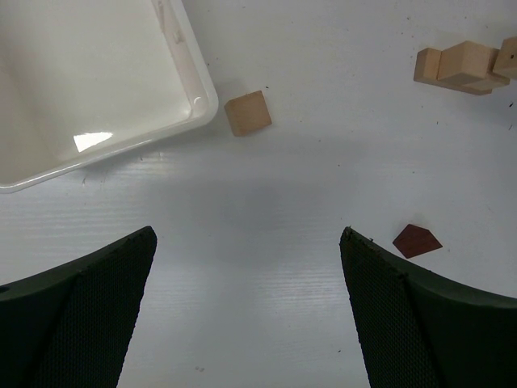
Answer true or false: the maroon block near (x=415, y=242) is to the right of the tan cube near (x=246, y=111). true
With x increasing rightward, is the step dx from the white tray near (x=105, y=77) to the image centre positive? yes
If the column index for the maroon block near (x=415, y=242) were accidentally copied from the tan cube near (x=246, y=111), would it be too small or too large, with columns numbered left to right? too small
Scanning this image left to right, as in English, would you reach the white tray near (x=105, y=77) after or before the centre? before
